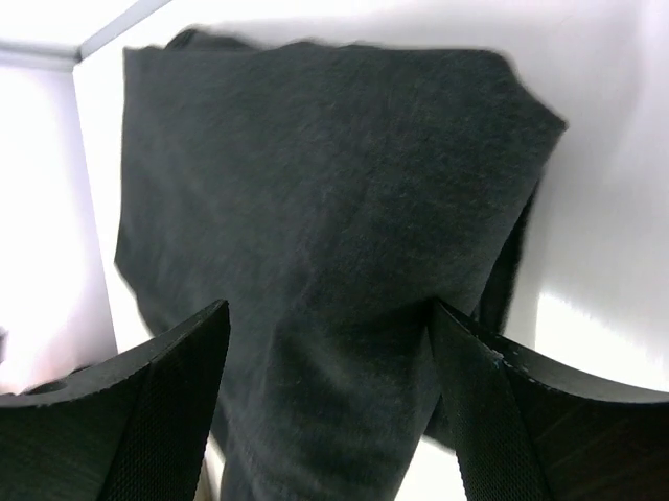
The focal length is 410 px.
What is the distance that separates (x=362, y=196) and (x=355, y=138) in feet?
0.078

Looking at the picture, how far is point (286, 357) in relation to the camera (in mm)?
160

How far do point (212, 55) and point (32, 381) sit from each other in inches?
25.79

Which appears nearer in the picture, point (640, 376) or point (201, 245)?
point (640, 376)

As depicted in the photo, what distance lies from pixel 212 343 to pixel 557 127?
125mm

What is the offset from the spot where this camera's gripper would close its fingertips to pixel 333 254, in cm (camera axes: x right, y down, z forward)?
(0.3, -2.0, 0.2)

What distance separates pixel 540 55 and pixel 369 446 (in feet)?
0.505

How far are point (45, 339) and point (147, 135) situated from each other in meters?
0.520

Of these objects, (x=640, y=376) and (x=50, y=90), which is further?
(x=50, y=90)

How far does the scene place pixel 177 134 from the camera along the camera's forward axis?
267 mm

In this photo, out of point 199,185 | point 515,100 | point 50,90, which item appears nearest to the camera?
point 515,100

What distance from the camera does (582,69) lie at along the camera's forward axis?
13.1cm

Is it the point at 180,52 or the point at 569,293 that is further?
the point at 180,52

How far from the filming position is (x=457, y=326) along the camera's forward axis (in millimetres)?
116

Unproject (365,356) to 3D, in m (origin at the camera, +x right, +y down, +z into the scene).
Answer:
(0.012, 0.038, 0.148)

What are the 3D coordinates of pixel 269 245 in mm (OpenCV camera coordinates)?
(-31, -3, 205)

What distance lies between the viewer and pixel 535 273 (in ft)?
0.503

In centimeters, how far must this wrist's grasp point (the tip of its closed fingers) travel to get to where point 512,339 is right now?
7.8

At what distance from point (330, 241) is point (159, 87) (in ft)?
0.658

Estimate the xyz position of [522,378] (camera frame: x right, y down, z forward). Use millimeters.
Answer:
(37, 24, 78)

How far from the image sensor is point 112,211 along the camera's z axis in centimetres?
53.5

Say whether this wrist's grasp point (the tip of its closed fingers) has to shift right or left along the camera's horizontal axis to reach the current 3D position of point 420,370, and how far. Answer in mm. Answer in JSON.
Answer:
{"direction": "right", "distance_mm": 35}

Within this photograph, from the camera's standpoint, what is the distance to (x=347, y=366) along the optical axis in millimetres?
150

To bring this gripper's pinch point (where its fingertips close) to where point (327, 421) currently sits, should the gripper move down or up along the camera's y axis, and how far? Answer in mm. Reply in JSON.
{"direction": "down", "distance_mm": 46}

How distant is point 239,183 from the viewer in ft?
0.730

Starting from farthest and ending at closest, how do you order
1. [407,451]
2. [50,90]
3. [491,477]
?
[50,90]
[407,451]
[491,477]

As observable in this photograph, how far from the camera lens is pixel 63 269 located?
0.645 m
